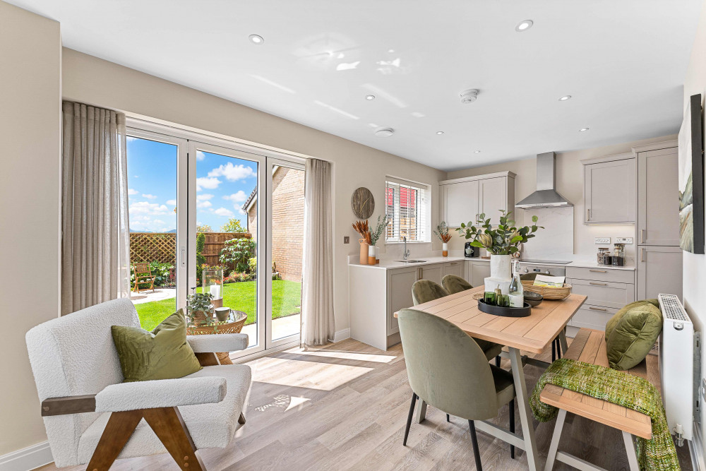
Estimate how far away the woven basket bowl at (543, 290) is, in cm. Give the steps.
Edge pixels: (523, 288), (570, 293)
Physical span ≈ 37.1 cm
Span in the image = √((570 - 523)² + (293 - 288)²) = 47 px
Focal length ≈ 300 px
Depth = focal length · physical span / span in the image = 300 · 37.1 / 47 = 236.8 cm
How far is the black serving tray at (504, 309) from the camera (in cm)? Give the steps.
Edge pixels: (477, 306), (531, 311)
Physical span ≈ 33.7 cm
Span in the image = √((531 - 477)² + (311 - 306)²) = 54 px
Depth = focal length · physical span / span in the image = 300 · 33.7 / 54 = 187.2 cm
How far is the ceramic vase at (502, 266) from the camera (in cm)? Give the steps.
Edge pixels: (500, 254), (500, 279)
Physical span ≈ 17.1 cm
Span in the image = 279 - 254 = 25 px
Depth = focal length · physical span / span in the image = 300 · 17.1 / 25 = 205.2 cm
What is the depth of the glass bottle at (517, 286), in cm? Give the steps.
Edge pixels: (514, 260), (517, 307)
Physical span ≈ 31.2 cm
Span in the image = √((517 - 514)² + (307 - 260)²) = 47 px
Depth = focal length · physical span / span in the image = 300 · 31.2 / 47 = 199.1 cm
